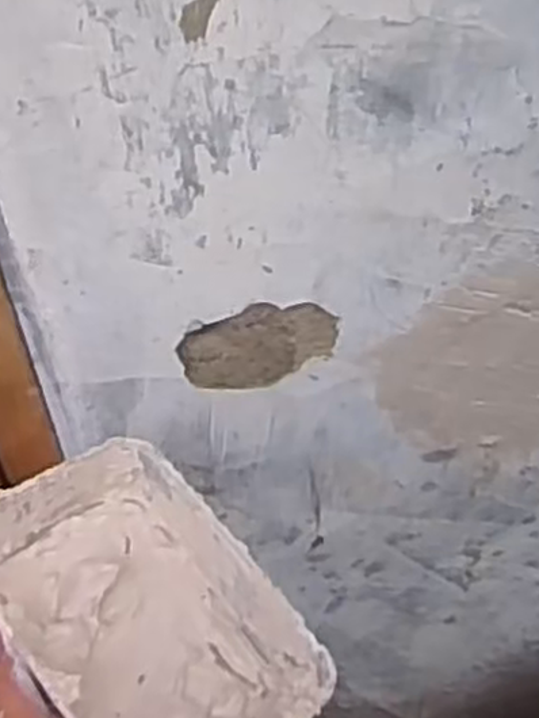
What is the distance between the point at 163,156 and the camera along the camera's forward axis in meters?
0.45

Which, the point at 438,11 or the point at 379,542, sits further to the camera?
the point at 379,542

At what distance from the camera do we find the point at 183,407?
612mm

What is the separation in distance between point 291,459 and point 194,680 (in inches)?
9.01

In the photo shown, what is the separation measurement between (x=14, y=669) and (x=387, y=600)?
0.50 meters

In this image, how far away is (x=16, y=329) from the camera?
0.53 metres

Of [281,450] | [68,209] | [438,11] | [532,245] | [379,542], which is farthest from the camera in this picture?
[379,542]

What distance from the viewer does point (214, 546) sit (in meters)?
0.50

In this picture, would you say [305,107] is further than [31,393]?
No

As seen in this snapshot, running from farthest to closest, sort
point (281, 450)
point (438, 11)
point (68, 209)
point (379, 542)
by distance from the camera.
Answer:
point (379, 542) → point (281, 450) → point (68, 209) → point (438, 11)

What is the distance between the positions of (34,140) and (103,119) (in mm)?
33

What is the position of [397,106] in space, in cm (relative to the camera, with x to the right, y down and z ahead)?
(5.9, -11.7, 44.4)

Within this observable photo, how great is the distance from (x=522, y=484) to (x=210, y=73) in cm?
47.1

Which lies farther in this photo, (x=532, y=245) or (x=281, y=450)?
(x=281, y=450)

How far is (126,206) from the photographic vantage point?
1.530 feet

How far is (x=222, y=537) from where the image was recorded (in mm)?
498

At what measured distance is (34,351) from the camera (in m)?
0.54

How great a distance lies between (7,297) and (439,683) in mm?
767

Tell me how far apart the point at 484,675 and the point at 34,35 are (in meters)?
0.90

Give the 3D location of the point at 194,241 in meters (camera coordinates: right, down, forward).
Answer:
(-0.039, -0.060, 0.495)

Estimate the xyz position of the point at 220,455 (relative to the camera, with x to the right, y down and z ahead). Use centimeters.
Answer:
(-3.4, 6.4, 66.6)

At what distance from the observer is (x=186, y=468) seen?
675 mm

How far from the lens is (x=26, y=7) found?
37.4 centimetres
